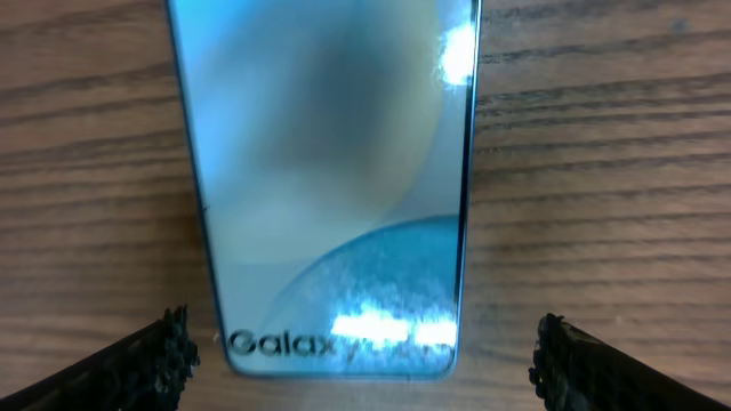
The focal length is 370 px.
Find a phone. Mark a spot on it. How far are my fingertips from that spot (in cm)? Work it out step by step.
Where the fingertips would meet: pixel (362, 337), depth ~ 9.5 cm
Phone: pixel (328, 87), depth ~ 9.4 cm
Forward = object depth - fingertip depth = 9.4 - 9.5 = -0.1 cm
Right of the fingertips ~ -0.9 cm
Down from the fingertips ~ -6.4 cm
Total distance = sqrt(forward**2 + right**2 + down**2) = sqrt((-0.1)**2 + (-0.9)**2 + (-6.4)**2) = 6.5 cm
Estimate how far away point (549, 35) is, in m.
0.096
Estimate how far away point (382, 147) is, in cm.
9.8
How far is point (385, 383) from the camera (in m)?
0.133
